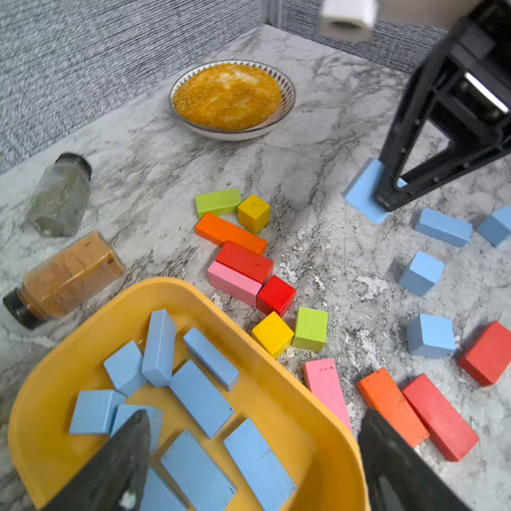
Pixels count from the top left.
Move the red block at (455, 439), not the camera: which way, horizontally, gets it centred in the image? left
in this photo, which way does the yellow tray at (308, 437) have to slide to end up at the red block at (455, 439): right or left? right
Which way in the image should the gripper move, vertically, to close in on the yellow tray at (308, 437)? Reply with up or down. down
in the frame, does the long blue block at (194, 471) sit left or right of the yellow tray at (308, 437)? left
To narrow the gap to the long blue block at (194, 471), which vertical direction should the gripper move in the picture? down
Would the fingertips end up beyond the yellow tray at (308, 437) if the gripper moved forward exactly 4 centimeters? no
